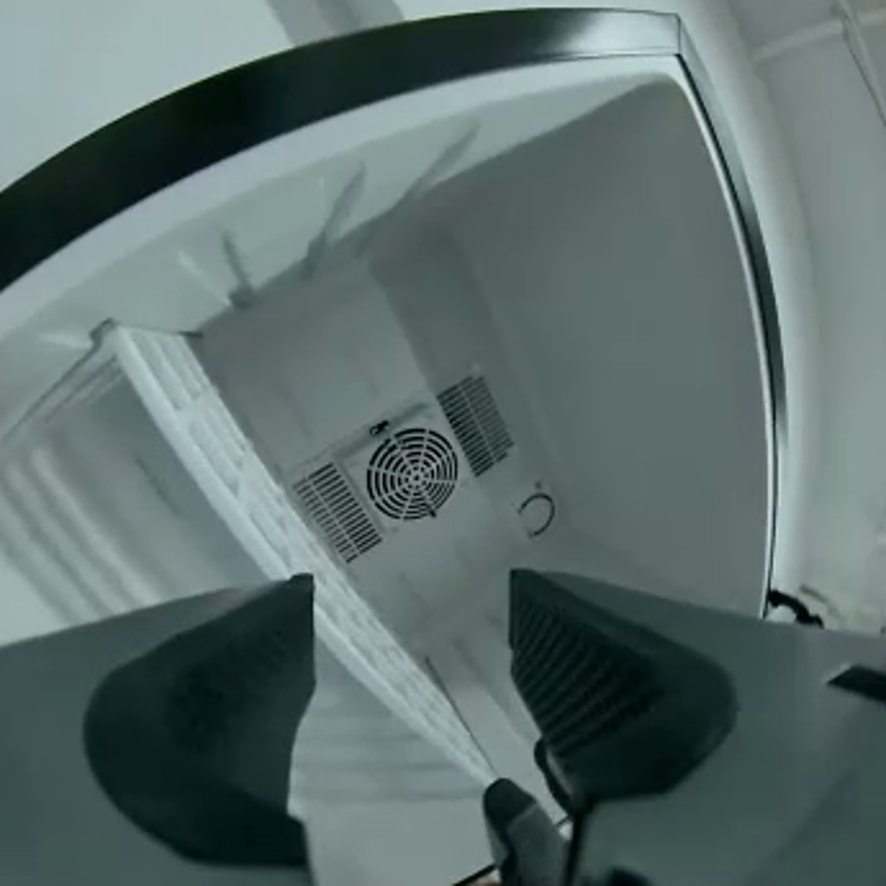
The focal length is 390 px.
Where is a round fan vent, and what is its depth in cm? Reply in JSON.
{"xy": [412, 478], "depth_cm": 32.6}
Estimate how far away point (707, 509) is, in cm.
22.8
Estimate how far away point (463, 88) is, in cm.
9.0
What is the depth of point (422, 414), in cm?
32.8
